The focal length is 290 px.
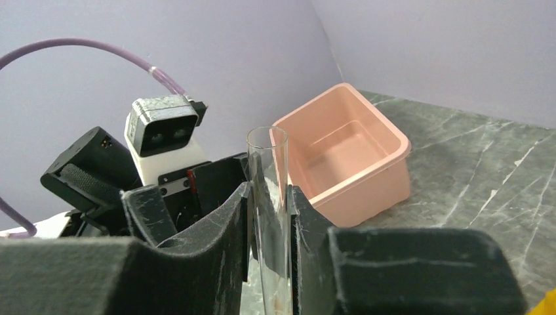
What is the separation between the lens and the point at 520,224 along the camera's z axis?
42.2cm

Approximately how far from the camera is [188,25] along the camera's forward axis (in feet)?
2.059

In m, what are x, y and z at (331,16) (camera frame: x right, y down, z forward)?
(0.127, -0.369, 0.747)

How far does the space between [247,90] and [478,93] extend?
525 millimetres

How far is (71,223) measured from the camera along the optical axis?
0.308m

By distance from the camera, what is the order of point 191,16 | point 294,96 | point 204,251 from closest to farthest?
point 204,251 < point 191,16 < point 294,96

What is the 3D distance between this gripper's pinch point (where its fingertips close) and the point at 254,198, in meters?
0.013

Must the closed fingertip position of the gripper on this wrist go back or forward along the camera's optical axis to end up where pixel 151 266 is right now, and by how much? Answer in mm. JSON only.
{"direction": "back", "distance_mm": 106}

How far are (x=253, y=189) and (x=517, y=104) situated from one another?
0.593 m

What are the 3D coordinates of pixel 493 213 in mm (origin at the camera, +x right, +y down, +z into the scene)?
(336, 92, 450)

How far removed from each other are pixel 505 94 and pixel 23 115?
2.967ft

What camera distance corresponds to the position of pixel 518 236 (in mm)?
413

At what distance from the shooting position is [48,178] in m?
0.242

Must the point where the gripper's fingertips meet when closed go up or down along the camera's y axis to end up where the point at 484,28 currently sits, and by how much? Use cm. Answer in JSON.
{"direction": "up", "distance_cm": 23.0}

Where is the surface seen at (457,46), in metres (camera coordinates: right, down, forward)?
(0.326, -0.204, 0.528)

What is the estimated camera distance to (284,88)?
0.814 meters

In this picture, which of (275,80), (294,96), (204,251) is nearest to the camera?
(204,251)

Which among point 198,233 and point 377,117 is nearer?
point 198,233

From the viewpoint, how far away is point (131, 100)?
0.619 meters

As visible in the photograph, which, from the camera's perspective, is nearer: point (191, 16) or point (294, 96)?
point (191, 16)

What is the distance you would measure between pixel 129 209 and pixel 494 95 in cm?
63.5

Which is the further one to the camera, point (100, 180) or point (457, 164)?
point (457, 164)

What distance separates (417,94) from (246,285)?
0.596 m

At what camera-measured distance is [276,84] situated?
79.4 centimetres

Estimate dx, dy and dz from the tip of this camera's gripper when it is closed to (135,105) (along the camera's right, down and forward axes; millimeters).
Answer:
(-100, -54, 53)

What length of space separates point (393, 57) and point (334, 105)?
184 mm

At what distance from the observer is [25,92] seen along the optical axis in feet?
1.723
